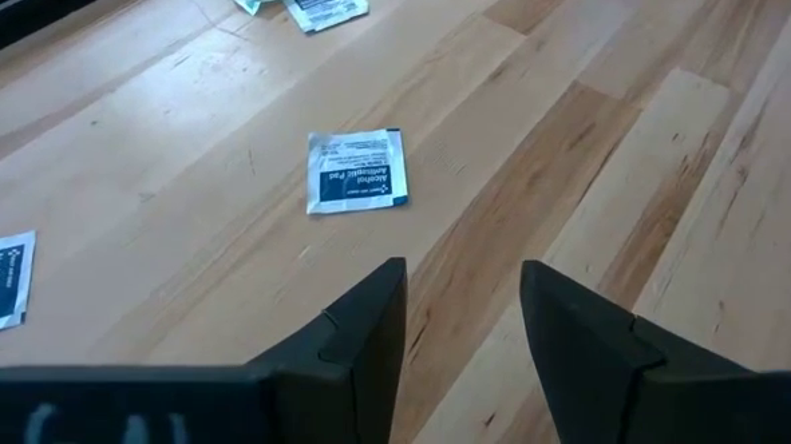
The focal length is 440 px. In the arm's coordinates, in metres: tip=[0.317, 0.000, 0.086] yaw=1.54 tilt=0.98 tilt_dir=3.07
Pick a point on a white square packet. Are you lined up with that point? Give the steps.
White square packet: at (356, 170)
Going straight down, the gripper lands at: (445, 374)
Gap right in the image ≈ -0.046 m
Gap up in the image ≈ 0.104 m
Image right, in the arm's axes = (cos(yaw), sin(yaw)) = (cos(1.54), sin(1.54)) = (0.031, 1.000)
Image up, in the arm's axes = (-sin(yaw), cos(yaw)) = (-1.000, 0.031)
Move = gap right × image right + gap up × image up = -0.046 × (0.031, 1.000) + 0.104 × (-1.000, 0.031) = (-0.105, -0.043) m
New position = tip + move = (0.317, 0.000) + (-0.105, -0.043) = (0.212, -0.043) m
Distance to move = √((-0.105)² + (-0.043)²) = 0.113 m
Lined up (within 0.02 m)? 0.113 ≥ 0.02, so no
